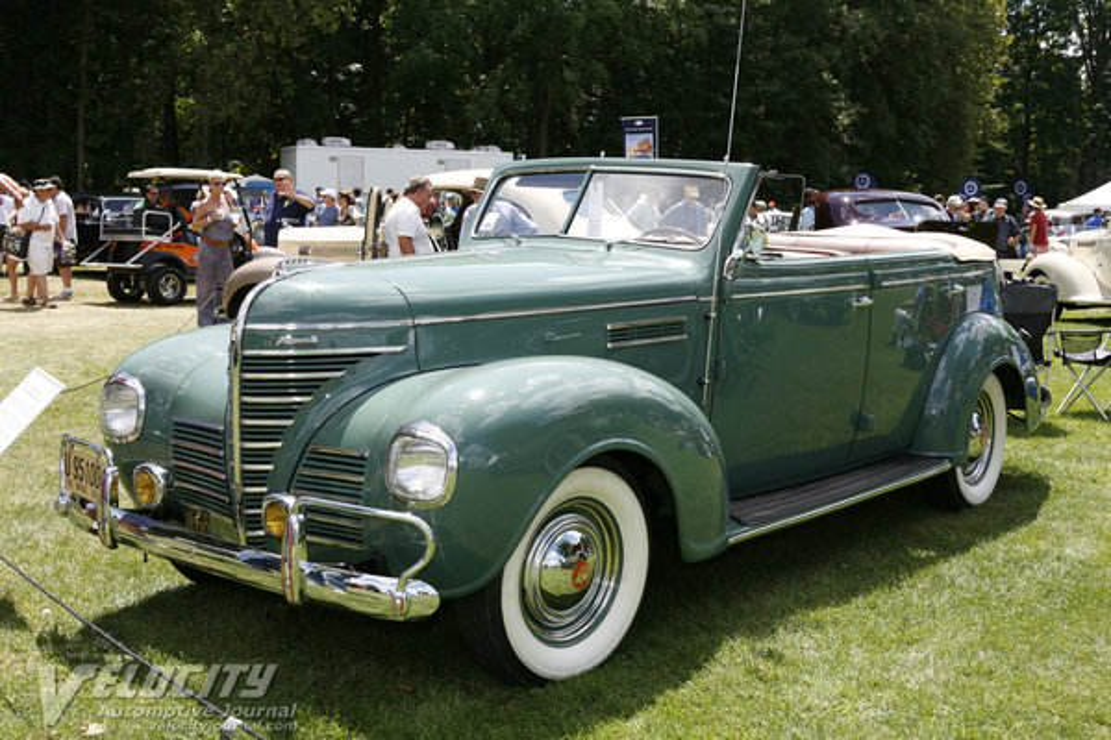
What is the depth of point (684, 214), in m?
4.867
